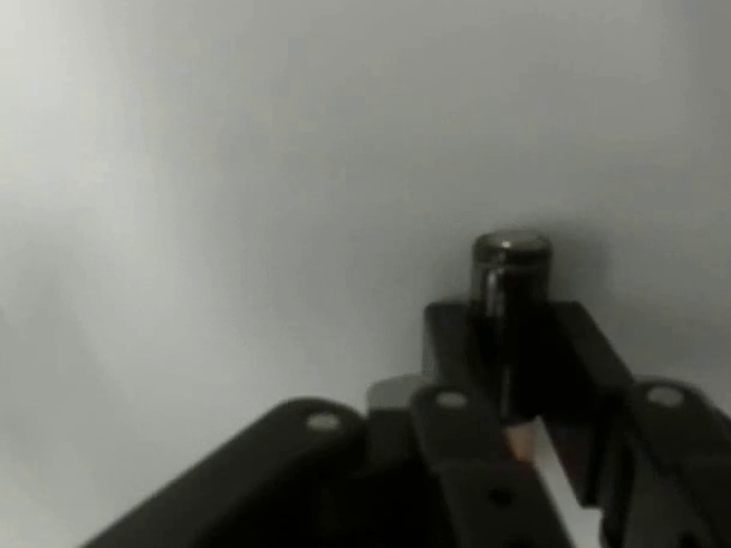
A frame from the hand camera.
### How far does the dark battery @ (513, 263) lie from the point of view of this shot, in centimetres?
15 centimetres.

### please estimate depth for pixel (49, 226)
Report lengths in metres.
0.15 metres.

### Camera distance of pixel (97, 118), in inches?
6 inches.

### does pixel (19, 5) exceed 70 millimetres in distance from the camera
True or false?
True.

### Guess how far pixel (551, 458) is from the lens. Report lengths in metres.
0.17 metres.

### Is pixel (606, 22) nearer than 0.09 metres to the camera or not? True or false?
False.

